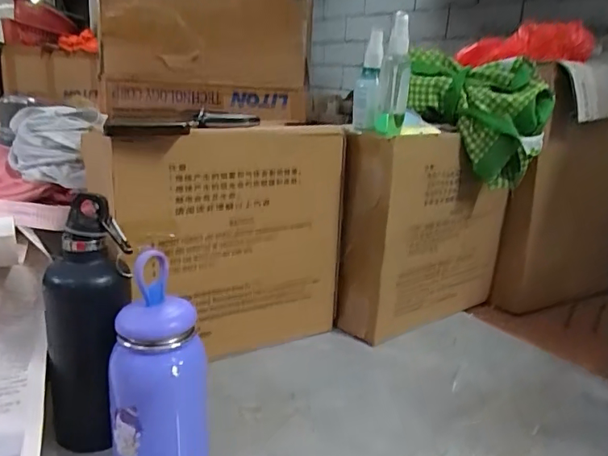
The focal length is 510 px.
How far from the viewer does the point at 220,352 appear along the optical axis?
2.067 ft

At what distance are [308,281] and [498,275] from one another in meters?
0.353

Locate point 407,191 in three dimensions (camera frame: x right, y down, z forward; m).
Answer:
(0.129, -0.046, 0.639)

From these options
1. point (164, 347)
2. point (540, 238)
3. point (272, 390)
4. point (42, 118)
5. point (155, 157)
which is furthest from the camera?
point (540, 238)

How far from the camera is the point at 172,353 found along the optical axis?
38.2 cm

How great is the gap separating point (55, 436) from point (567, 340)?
0.680 m

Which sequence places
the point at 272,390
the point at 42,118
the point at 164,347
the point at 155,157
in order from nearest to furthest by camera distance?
the point at 164,347
the point at 155,157
the point at 272,390
the point at 42,118

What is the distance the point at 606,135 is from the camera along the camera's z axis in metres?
0.831

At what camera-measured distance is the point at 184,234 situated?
1.825ft

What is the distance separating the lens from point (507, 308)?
84.7cm

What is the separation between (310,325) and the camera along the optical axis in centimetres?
69.1

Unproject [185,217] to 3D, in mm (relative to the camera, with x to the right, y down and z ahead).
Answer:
(-127, -11, 551)

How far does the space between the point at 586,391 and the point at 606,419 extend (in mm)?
52

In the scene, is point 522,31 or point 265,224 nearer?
point 265,224

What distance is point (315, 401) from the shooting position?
0.553m

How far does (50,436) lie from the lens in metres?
0.448

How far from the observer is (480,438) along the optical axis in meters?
0.502

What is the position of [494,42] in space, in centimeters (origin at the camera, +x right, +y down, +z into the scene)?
(30.8, -30.0, 82.5)

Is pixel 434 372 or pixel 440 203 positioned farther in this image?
pixel 440 203

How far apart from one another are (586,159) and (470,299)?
0.962 ft

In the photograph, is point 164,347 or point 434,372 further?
point 434,372

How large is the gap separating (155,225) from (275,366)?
0.729 feet

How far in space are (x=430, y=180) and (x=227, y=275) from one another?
0.932 ft
